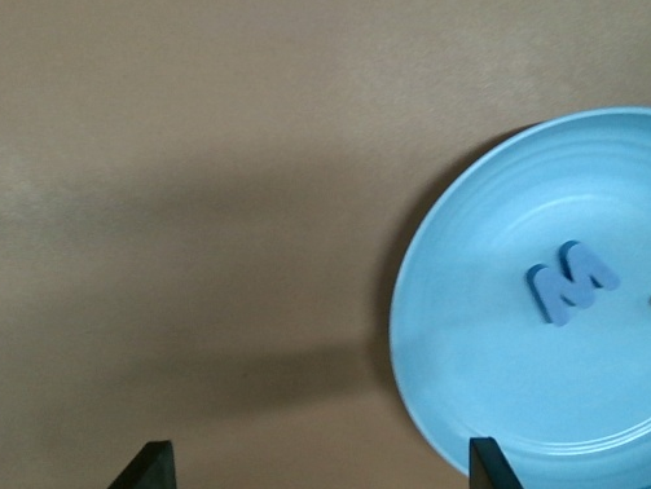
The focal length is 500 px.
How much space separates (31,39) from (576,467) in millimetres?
342

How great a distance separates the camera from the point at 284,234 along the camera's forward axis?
0.250m

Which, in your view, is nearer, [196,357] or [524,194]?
[524,194]

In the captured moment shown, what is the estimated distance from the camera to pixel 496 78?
0.231 metres

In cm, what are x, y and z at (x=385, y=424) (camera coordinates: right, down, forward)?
(3.2, 9.8, 26.7)

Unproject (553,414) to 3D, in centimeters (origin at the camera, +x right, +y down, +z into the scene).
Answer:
(12.1, 9.1, 25.5)

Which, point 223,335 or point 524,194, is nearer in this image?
point 524,194

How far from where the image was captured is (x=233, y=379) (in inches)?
10.46

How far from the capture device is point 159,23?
235 millimetres

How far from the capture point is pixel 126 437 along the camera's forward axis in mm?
275

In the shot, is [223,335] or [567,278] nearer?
[567,278]

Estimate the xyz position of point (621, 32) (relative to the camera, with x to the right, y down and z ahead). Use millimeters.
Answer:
(137, -98, 225)

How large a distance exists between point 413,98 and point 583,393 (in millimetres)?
176

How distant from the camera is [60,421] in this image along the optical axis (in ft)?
0.902

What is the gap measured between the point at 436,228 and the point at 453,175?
0.104ft

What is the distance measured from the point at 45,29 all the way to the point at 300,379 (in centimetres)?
20.6

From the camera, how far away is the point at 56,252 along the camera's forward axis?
0.844ft

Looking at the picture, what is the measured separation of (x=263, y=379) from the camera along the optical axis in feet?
0.869

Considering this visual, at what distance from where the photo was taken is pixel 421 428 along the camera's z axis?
23.8 cm

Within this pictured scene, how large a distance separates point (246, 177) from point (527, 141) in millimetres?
130

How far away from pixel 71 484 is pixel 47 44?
9.08 inches
